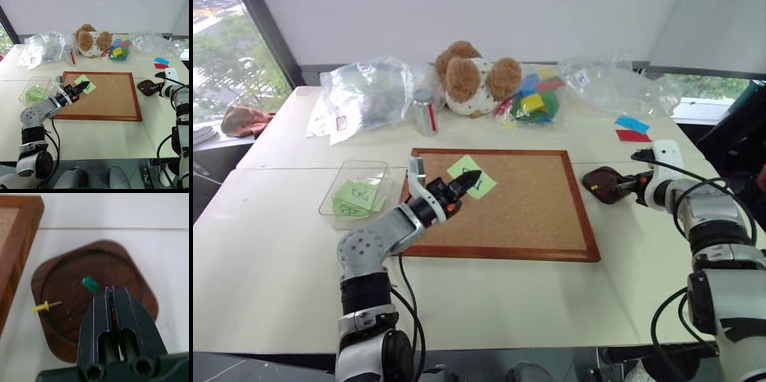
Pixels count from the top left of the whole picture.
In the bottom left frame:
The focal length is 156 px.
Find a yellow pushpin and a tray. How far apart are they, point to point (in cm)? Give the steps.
Yellow pushpin: at (43, 307), depth ≈ 12.2 cm
Tray: at (68, 271), depth ≈ 14.0 cm
Gap across the image ≈ 3.5 cm
Depth gap = 14.0 − 12.2 = 1.8 cm
Total distance = √(gap across the image² + depth gap²) = √(3.5² + 1.8²) = 3.9 cm
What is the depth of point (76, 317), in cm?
12.3
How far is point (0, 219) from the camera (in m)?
0.160
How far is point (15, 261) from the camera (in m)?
0.140
